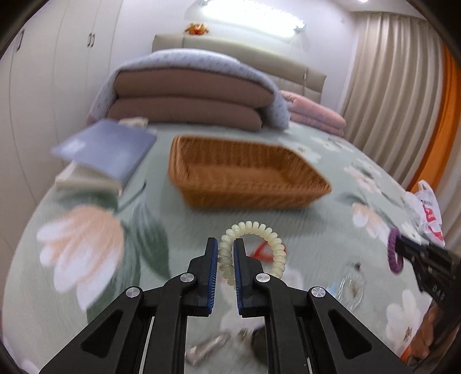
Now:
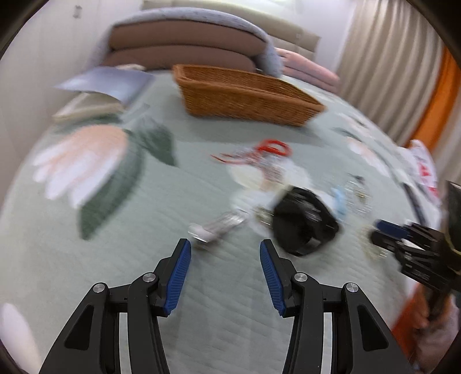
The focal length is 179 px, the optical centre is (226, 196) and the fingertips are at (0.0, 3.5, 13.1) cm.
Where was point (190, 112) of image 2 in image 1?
[188, 202]
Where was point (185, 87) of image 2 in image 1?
[179, 187]
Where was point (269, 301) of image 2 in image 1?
out of view
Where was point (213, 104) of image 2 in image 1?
[211, 200]
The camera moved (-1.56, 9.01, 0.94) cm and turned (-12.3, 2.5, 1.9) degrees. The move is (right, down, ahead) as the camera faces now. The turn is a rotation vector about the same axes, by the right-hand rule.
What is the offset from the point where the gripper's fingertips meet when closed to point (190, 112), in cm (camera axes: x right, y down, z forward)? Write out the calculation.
Match in image 1: (188, 202)
Lens distortion: too large to triangulate
Depth by eye ~ 25.7 cm
Right of the camera ~ -5.7 cm
Down from the camera ~ -13.5 cm
From the fingertips = (right, down, depth) - fingertips = (-5.7, -13.5, 25.7) - (0.0, 3.5, 13.1) = (-5.7, -17.0, 12.6) cm
Would the fingertips close on that exact spot? no
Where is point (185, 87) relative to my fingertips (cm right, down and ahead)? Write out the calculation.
Match in image 1: (179, 187)
Lens distortion: too large to triangulate
Depth by eye ~ 20.1 cm
Right of the camera ~ -5.6 cm
Down from the camera ~ -14.7 cm
From the fingertips = (right, down, depth) - fingertips = (-5.6, -14.7, 20.1) - (0.0, 3.5, 13.1) = (-5.6, -18.2, 7.0) cm
Would the fingertips close on that exact spot? no
